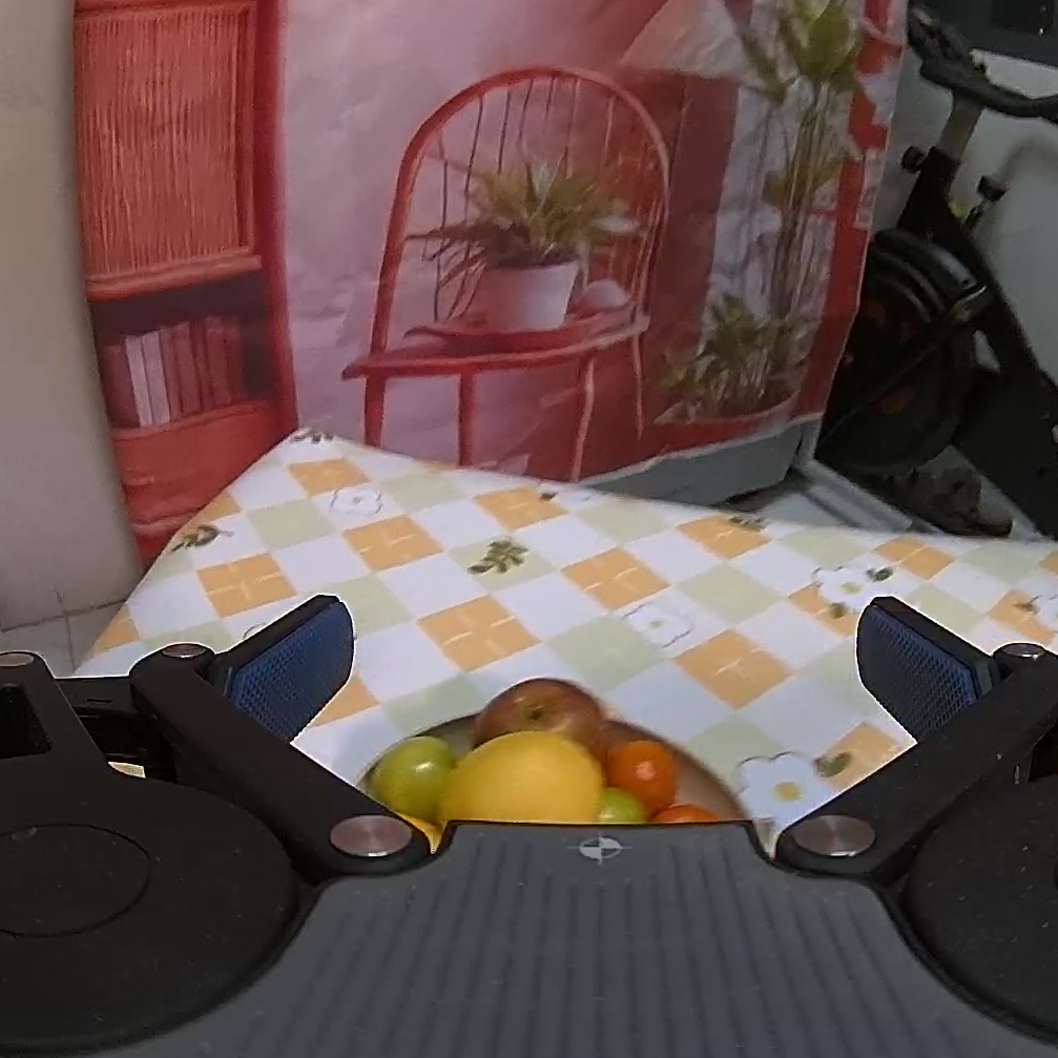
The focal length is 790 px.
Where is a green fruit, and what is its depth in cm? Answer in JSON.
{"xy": [410, 773], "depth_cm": 31.1}
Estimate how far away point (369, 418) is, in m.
0.923
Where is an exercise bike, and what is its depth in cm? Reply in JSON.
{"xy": [941, 366], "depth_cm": 139.4}
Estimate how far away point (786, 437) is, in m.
1.478
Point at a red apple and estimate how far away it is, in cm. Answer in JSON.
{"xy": [533, 707], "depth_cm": 34.0}
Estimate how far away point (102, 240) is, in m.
0.636
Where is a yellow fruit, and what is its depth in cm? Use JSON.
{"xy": [515, 778], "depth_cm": 26.8}
